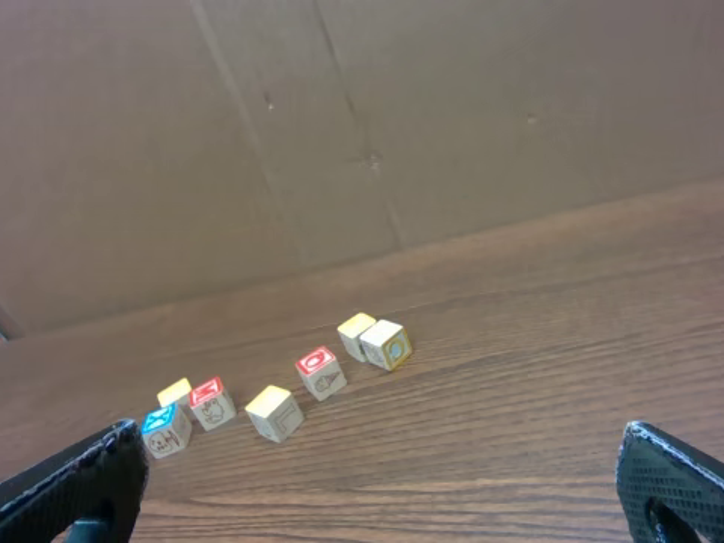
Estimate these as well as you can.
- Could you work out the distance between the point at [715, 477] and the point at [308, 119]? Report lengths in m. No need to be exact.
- around 0.59 m
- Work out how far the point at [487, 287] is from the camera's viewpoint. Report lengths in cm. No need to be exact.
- around 50 cm
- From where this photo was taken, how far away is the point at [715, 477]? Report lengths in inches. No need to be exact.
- around 3 in
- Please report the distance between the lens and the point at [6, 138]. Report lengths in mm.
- around 736 mm
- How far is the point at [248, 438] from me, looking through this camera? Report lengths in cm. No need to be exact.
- around 42 cm
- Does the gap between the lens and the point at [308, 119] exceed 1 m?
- no
